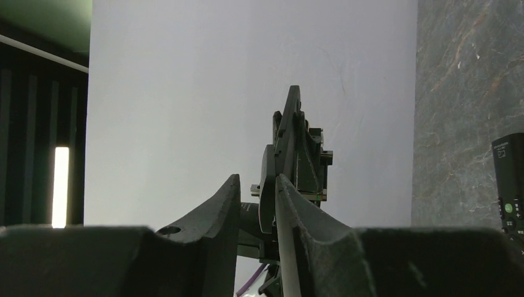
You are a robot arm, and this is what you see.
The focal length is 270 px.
Side of the remote control at x=508, y=145 with respect to the end effector: left or right? Right.
how far ahead along the gripper direction is the remote control at x=508, y=145 Around 8.8cm.
